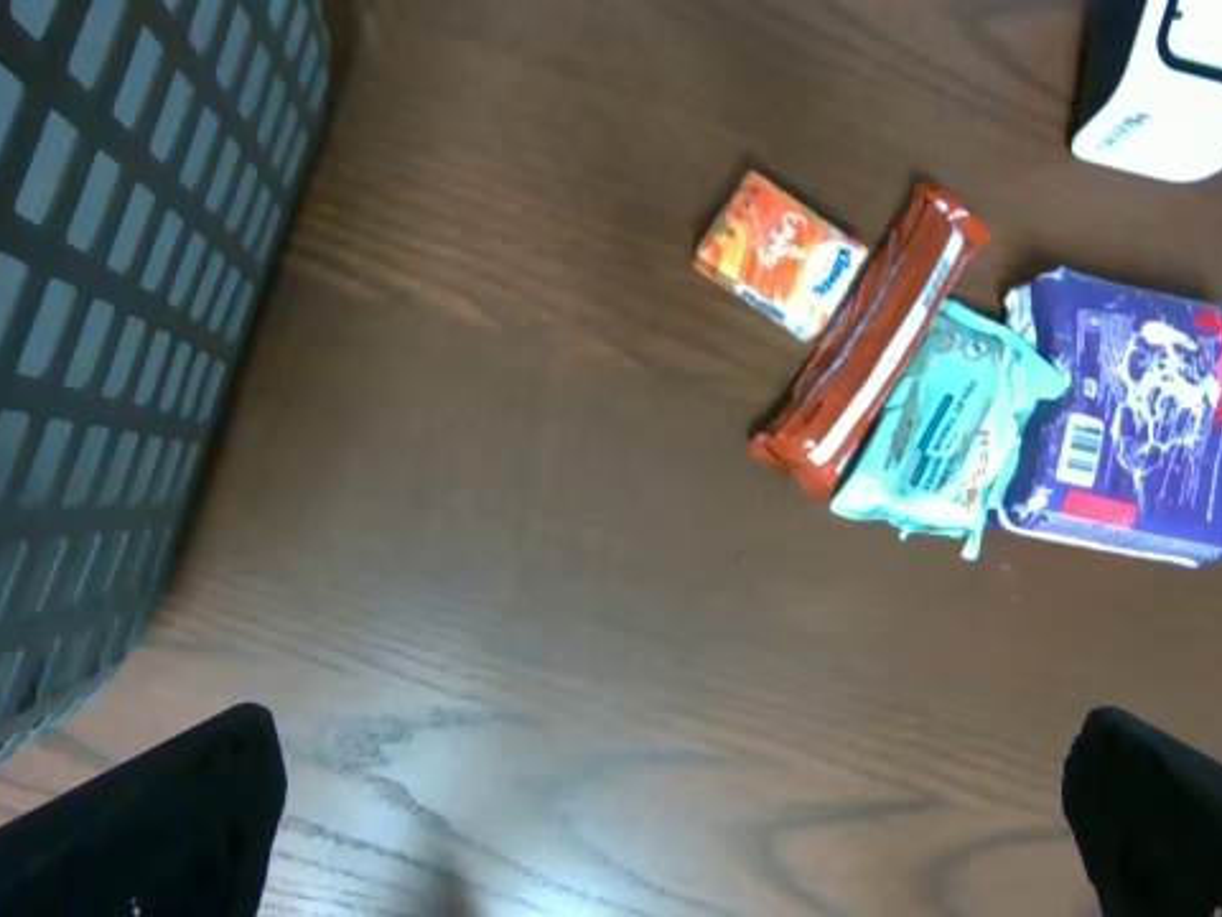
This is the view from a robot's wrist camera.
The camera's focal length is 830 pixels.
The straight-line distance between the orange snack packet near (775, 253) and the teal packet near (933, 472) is 5.3 inches.
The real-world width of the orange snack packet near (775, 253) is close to 2.9 inches.
